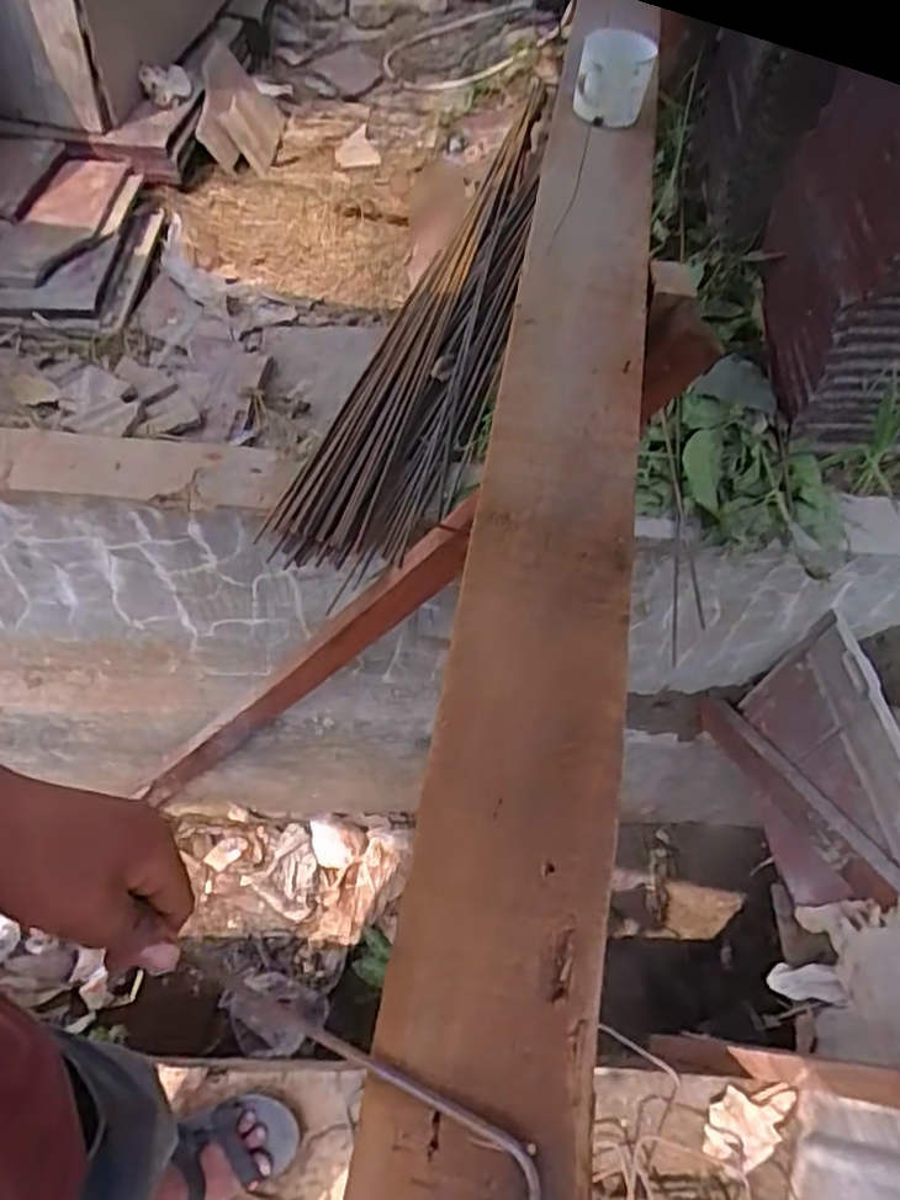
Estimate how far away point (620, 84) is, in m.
0.838
